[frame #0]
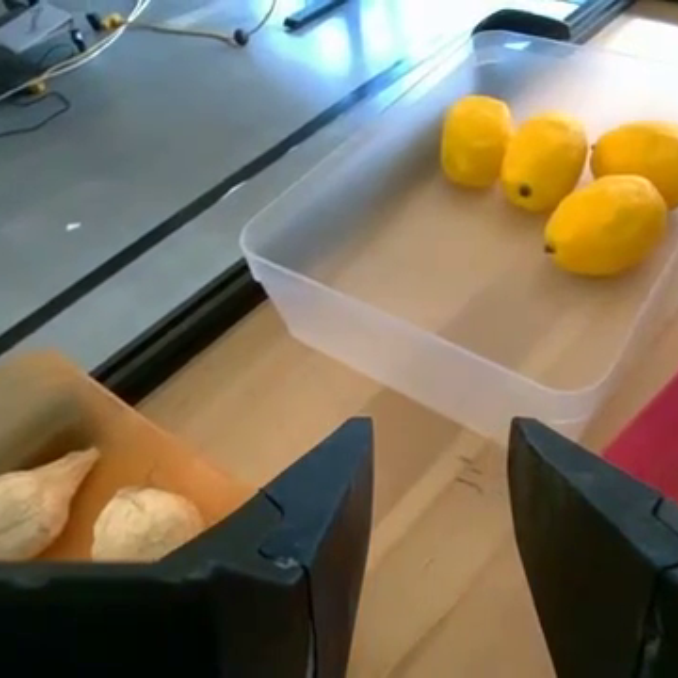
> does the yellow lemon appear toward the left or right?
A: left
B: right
B
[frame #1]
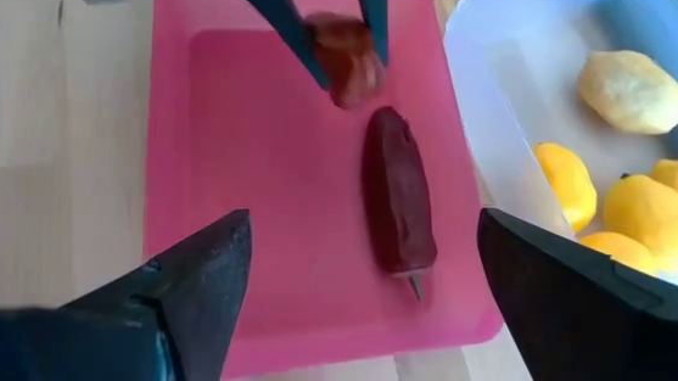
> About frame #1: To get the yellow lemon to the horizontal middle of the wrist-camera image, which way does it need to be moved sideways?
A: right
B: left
B
